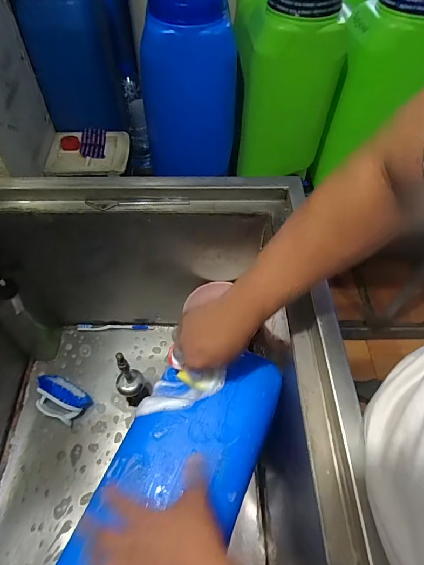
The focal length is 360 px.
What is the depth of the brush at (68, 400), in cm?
76.9
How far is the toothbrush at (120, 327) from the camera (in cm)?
88.8
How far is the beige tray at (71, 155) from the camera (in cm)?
77.9
